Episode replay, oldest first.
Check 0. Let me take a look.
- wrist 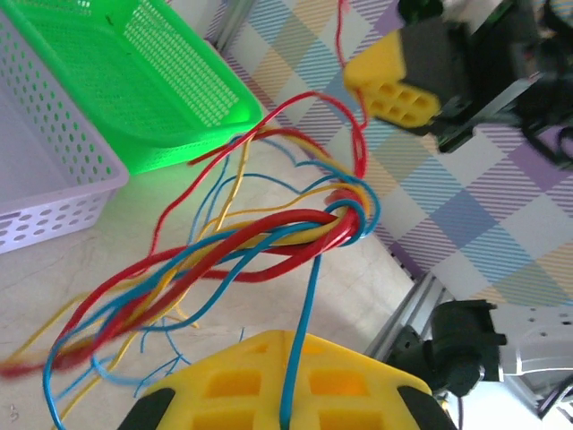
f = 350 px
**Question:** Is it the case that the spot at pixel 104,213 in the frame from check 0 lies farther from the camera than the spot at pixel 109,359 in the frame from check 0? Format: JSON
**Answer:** {"result": true}

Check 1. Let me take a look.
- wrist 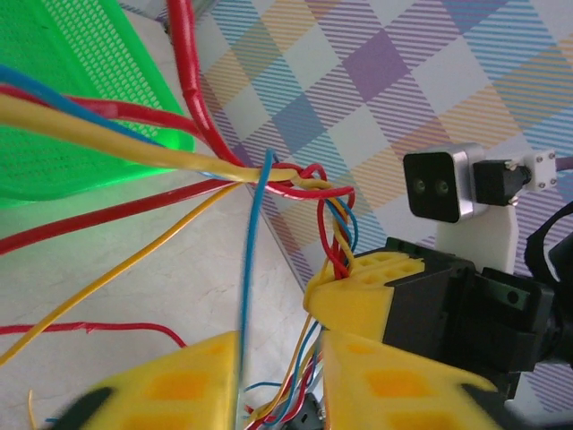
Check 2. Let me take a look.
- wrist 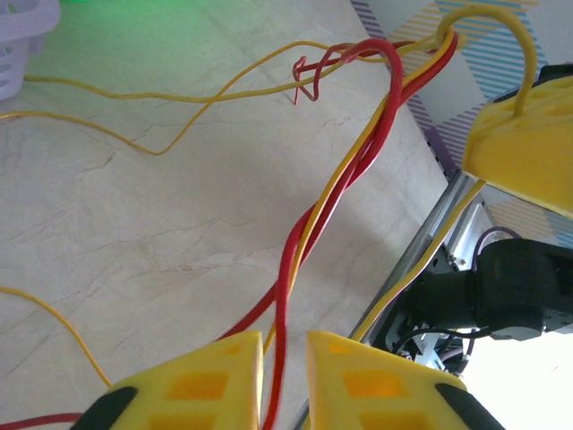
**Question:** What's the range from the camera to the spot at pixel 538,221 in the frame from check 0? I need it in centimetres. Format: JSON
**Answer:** {"result_cm": 61}

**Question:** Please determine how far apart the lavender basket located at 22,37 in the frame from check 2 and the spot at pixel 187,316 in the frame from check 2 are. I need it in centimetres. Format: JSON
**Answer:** {"result_cm": 18}

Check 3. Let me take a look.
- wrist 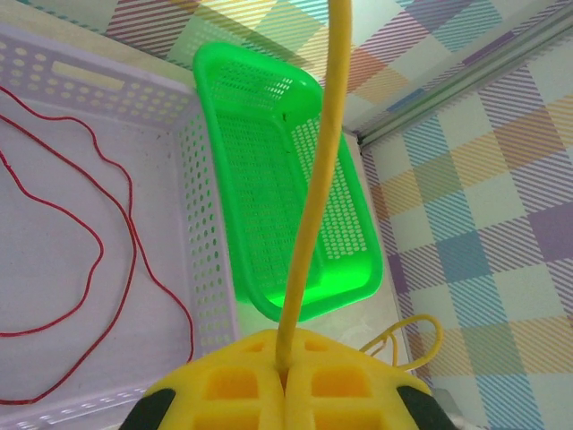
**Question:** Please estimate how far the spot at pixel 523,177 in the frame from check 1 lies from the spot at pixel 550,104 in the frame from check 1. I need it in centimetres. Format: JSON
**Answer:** {"result_cm": 45}

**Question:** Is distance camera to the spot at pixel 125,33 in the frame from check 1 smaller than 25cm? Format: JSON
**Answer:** {"result": false}

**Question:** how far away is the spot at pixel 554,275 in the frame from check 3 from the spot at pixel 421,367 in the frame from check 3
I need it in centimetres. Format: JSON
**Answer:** {"result_cm": 31}

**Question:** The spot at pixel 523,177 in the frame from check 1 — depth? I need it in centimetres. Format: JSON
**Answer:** {"result_cm": 18}

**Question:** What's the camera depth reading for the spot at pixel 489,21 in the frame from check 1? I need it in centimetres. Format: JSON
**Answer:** {"result_cm": 52}

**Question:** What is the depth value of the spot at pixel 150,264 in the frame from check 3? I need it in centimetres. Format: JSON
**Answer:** {"result_cm": 40}

